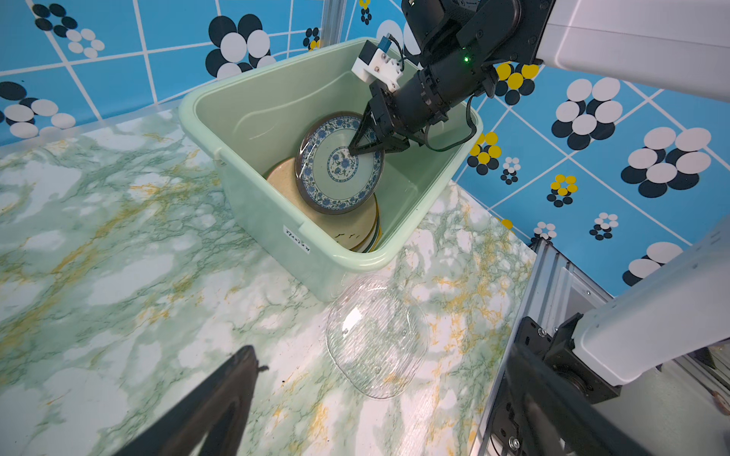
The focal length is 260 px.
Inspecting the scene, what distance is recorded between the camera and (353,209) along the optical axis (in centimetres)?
38.6

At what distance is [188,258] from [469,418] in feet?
1.447

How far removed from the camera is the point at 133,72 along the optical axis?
429 millimetres

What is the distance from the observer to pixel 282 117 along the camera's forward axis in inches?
14.49

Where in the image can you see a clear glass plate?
(375, 335)

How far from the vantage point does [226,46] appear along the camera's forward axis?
0.517 metres

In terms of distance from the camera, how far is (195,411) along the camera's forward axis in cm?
6.5

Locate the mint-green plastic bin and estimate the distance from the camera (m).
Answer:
(253, 118), 0.324 m

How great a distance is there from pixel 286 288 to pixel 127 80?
16.89 inches

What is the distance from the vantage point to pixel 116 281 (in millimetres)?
309

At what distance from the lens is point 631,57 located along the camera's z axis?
194 mm

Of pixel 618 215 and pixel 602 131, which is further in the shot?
pixel 618 215

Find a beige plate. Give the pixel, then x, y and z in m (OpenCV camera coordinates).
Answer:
(284,181), at (-0.149, -0.044, 0.396)

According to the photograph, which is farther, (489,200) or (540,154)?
(489,200)

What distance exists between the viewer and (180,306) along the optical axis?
317 millimetres

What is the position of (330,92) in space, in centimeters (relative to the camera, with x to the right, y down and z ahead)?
(-8.5, -18.9, 43.0)

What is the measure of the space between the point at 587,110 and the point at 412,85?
0.357m

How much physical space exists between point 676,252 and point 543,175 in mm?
259

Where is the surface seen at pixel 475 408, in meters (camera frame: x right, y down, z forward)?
(0.136, 0.265, 0.367)

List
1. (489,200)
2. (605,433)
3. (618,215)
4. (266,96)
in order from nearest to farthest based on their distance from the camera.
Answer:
(605,433) < (266,96) < (618,215) < (489,200)

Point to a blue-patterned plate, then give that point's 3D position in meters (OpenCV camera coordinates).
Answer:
[335, 169], at (-0.067, -0.060, 0.384)
